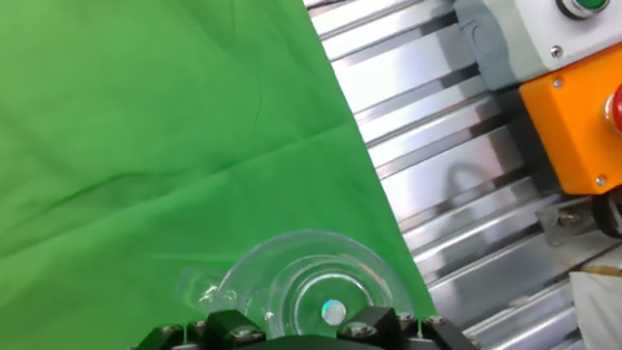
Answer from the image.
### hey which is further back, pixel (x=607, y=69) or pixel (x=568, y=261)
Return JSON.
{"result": "pixel (x=568, y=261)"}

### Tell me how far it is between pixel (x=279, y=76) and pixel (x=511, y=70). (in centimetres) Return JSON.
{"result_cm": 14.8}

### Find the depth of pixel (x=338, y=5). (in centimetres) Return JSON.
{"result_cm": 39.0}

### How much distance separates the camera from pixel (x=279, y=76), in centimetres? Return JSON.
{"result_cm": 37.9}

